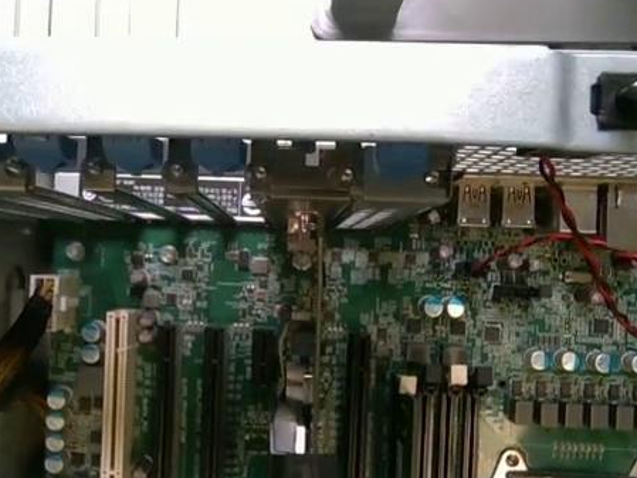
Operator: Checking: how far is the point at column 57, row 443 from my camera right now?
Robot: The depth is 22.7cm.
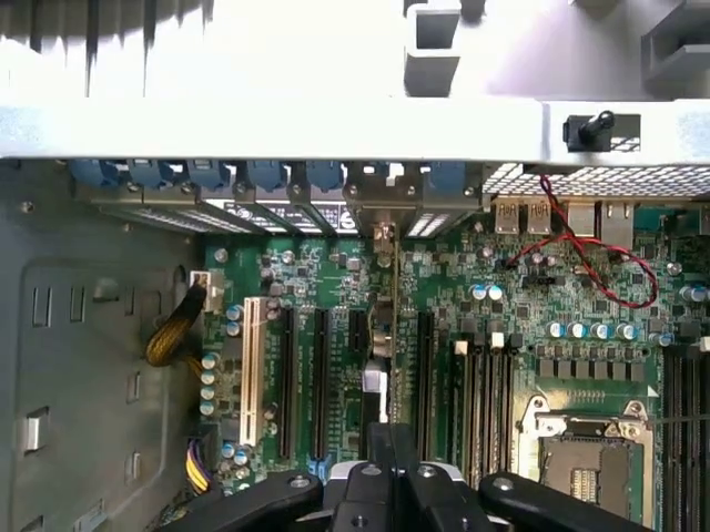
Operator: Checking: how far is the point at column 244, row 368 from my camera right now?
Robot: The depth is 25.4cm.
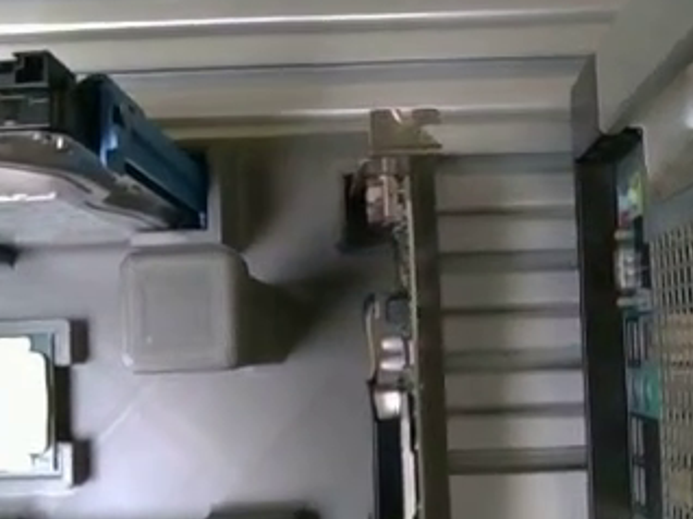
Operator: Checking: how far is the point at column 173, row 382 from my camera right now?
Robot: The depth is 34.5cm.
